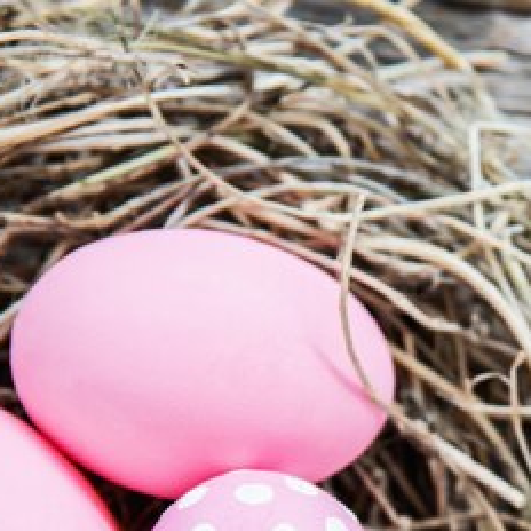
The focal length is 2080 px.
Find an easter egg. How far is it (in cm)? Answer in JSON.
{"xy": [195, 362], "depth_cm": 31.0}
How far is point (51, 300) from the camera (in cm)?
31.4
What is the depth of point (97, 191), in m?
0.337
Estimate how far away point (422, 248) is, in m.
0.333
